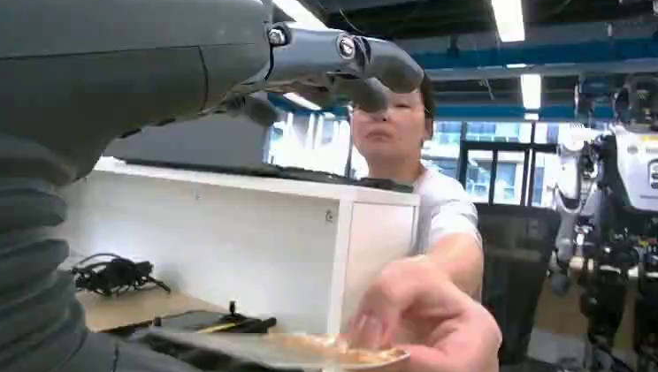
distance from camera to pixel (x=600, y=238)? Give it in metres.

Roughly 1.89 meters.

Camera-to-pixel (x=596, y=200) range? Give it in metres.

Roughly 1.90 meters.

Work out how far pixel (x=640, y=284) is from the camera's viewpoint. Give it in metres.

Roughly 1.87 meters.

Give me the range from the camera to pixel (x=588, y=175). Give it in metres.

Roughly 1.89 meters.

